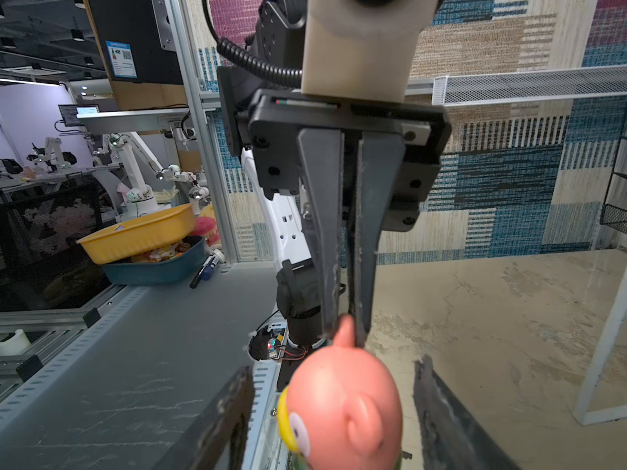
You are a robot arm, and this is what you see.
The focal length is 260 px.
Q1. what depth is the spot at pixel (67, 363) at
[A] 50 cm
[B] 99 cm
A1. [A] 50 cm

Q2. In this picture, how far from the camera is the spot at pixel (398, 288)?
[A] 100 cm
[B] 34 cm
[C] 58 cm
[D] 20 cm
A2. [C] 58 cm

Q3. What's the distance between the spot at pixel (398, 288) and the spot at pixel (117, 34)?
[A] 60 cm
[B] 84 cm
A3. [B] 84 cm

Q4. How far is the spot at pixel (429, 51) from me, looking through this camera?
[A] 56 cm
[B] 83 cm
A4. [A] 56 cm

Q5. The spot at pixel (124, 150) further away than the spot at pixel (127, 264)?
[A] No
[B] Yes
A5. [B] Yes

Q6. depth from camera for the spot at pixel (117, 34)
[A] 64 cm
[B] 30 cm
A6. [A] 64 cm

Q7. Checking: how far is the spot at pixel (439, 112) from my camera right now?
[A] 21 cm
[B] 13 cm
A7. [B] 13 cm

